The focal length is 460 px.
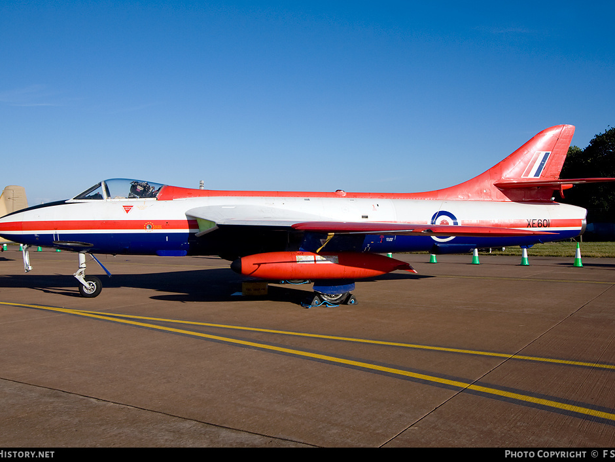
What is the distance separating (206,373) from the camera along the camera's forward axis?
526 cm

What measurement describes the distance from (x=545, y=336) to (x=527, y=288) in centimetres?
561

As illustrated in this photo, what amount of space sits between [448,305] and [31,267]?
58.4 ft

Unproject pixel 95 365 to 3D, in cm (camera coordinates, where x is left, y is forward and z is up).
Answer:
(256, 557, -162)

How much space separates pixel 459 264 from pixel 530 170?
7.69m

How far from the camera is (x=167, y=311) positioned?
9102 mm

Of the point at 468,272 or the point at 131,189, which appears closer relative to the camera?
the point at 131,189

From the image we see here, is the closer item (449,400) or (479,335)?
(449,400)

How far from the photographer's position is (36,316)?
868cm

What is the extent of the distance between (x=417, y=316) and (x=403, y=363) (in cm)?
296

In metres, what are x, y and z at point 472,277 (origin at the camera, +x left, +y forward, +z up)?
(-5.25, 14.57, -1.48)

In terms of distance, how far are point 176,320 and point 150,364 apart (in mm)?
2643

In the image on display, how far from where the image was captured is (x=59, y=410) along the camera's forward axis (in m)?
4.18

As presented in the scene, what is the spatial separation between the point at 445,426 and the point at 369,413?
0.67 metres

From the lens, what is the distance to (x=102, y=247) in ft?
35.5

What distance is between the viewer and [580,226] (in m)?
12.5

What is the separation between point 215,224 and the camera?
1016 centimetres

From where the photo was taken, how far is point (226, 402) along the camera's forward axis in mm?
4370

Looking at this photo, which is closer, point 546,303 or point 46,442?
point 46,442

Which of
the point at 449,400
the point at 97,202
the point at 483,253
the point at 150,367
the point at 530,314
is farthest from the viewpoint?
the point at 483,253

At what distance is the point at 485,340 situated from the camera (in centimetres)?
668

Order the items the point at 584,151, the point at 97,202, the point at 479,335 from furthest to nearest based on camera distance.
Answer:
the point at 584,151 > the point at 97,202 > the point at 479,335

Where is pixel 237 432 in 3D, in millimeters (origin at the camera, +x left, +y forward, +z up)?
(561, 3710, -1618)
